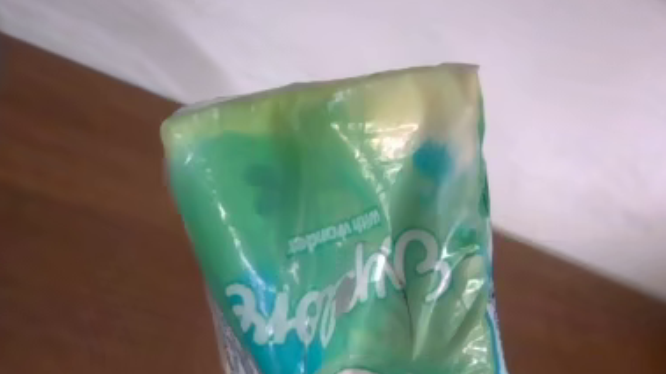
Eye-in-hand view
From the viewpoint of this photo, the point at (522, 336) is 0.76 m away.
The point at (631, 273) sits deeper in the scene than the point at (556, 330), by 0.13 m.
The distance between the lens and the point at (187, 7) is 0.51 m.
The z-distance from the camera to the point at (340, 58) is 0.56 m.
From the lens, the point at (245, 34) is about 0.54 m away.
